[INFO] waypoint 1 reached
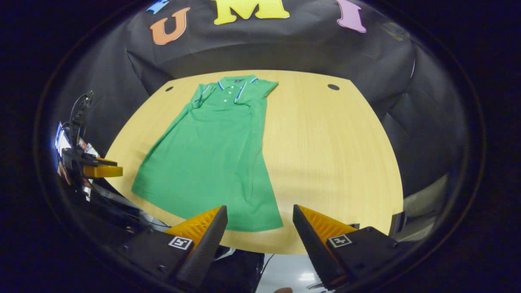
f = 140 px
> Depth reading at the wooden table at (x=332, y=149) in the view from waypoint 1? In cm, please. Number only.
29.9
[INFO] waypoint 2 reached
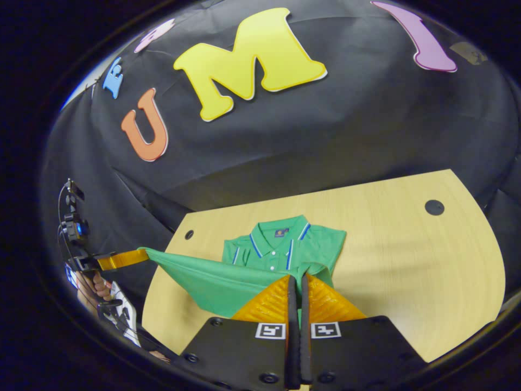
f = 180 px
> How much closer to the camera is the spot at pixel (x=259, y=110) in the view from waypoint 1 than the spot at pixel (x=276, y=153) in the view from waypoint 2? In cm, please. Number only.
6.9
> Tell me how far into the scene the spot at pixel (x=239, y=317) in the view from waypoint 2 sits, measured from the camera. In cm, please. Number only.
7.5
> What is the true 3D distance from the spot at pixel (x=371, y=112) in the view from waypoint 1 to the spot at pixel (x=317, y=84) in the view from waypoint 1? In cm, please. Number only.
26.1
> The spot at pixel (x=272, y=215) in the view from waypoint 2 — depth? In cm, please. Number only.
54.4
